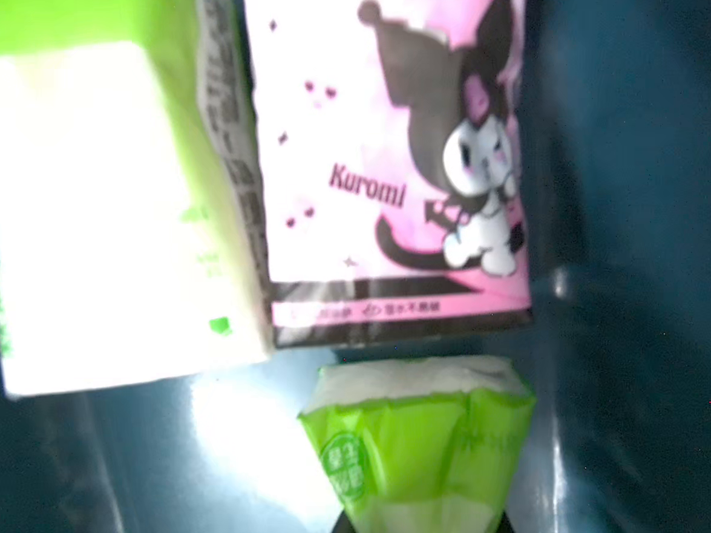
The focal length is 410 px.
Q1. Say whether pixel (439, 175) is located less than 6.8 in from the camera that shot this. Reply YES or NO.
A1. YES.

Q2. What's the distance from my viewpoint to pixel (503, 206)? Reply in plain English.
A2. Pixel (503, 206) lies at roughly 2.9 in from the camera.

Q3. Measure the straight-line distance from pixel (503, 206) to pixel (334, 394). Reply in plain English.
A3. The real-world distance between pixel (503, 206) and pixel (334, 394) is approximately 1.9 in.

Q4. Camera distance of pixel (334, 394)? Reply in plain English.
A4. Relative to the camera, pixel (334, 394) sits at a depth of 3.3 in.

